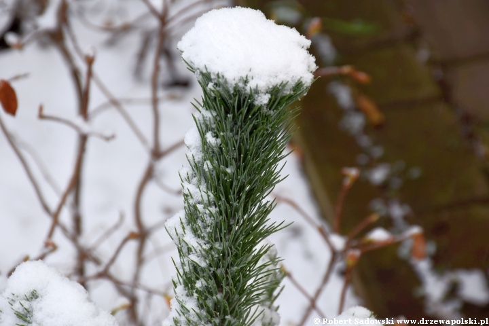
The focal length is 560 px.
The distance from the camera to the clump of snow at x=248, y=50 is 28.2 cm.
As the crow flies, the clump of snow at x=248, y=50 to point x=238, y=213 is 8.6 cm.
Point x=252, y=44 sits 28.5 cm from the camera.
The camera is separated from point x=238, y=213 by 30.2 cm.
